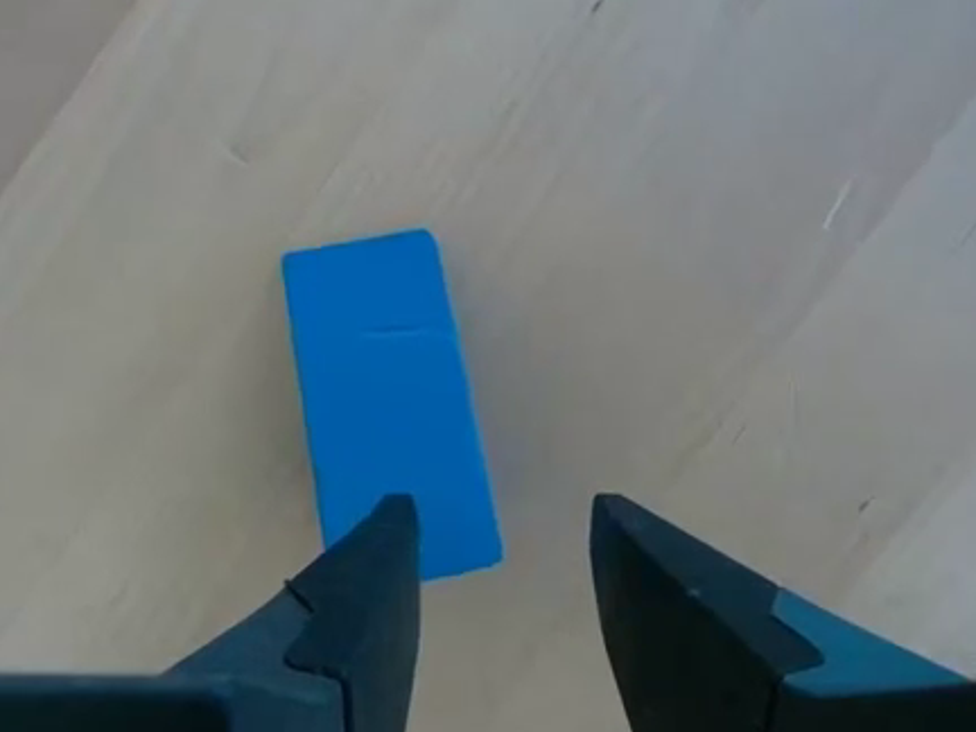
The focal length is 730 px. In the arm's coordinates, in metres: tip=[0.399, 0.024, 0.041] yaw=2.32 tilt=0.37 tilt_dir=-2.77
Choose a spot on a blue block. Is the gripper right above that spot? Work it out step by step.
Blue block: at (387, 401)
Going straight down, the gripper lands at: (470, 513)
Error right in the picture ≈ -0.016 m
Error up in the picture ≈ 0.020 m
Picture right, in the arm's axes = (cos(yaw), sin(yaw)) = (cos(2.32), sin(2.32)) = (-0.681, 0.732)
Picture up, in the arm's axes = (-sin(yaw), cos(yaw)) = (-0.732, -0.681)
Move = error right × picture right + error up × picture up = -0.016 × (-0.681, 0.732) + 0.020 × (-0.732, -0.681) = (-0.004, -0.025) m
Goal = tip + move = (0.399, 0.024) + (-0.004, -0.025) = (0.395, -0.001) m
Length of the move = √((-0.004)² + (-0.025)²) = 0.025 m
Lined up (within 0.02 m)? 0.025 ≥ 0.02, so no
